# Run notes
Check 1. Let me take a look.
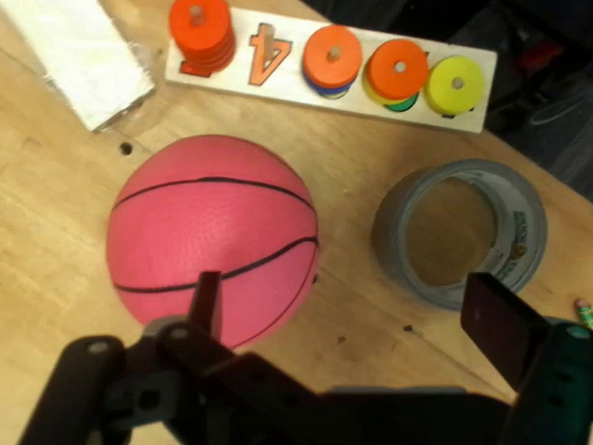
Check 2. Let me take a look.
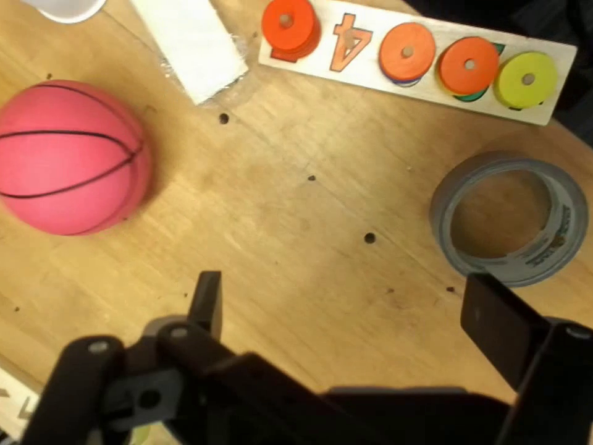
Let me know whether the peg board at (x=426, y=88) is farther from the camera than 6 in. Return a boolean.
true
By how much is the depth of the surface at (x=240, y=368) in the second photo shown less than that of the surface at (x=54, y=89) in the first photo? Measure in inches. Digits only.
8.1
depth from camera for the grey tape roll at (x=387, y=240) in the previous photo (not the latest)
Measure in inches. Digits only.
11.3
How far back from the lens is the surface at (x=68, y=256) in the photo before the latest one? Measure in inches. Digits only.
12.3
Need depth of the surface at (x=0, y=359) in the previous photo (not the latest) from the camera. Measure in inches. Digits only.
12.3
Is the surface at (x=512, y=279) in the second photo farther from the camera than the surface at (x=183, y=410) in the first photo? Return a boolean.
true
